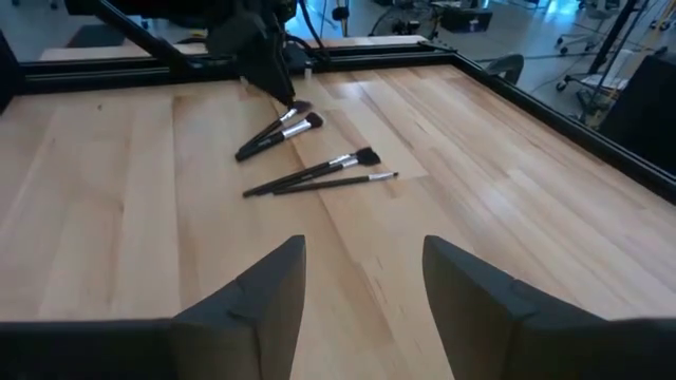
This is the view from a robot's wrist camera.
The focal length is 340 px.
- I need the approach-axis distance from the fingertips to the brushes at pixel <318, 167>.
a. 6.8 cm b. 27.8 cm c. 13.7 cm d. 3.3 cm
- b.
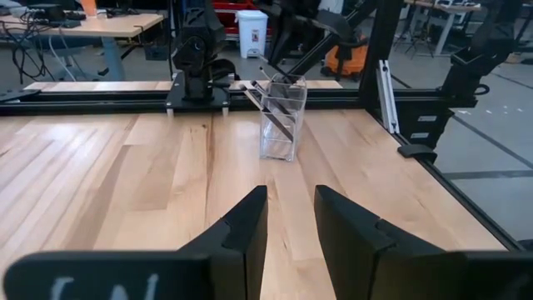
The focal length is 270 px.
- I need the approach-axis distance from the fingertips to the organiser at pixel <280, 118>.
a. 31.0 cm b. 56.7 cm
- a.
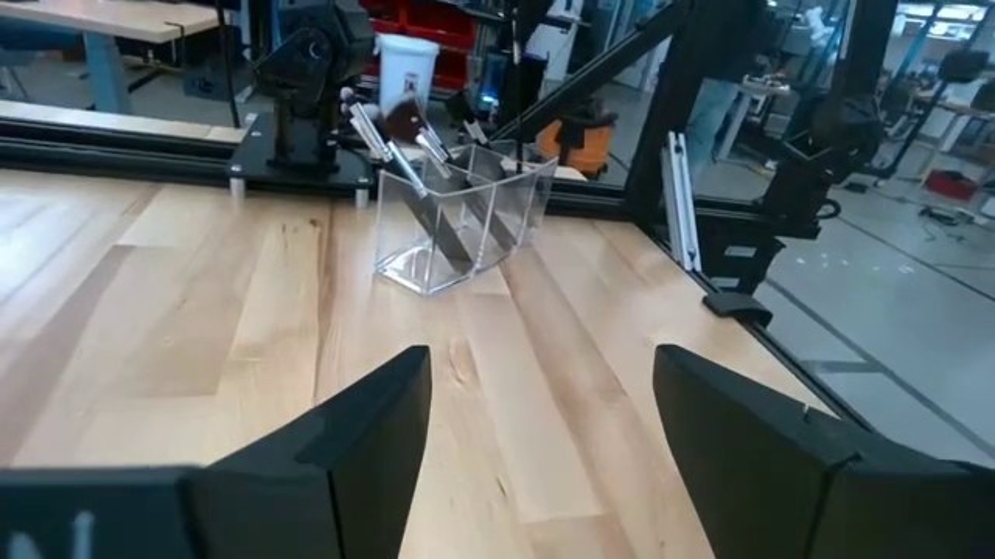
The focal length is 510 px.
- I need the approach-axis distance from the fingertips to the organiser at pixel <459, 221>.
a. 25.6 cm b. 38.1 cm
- a.
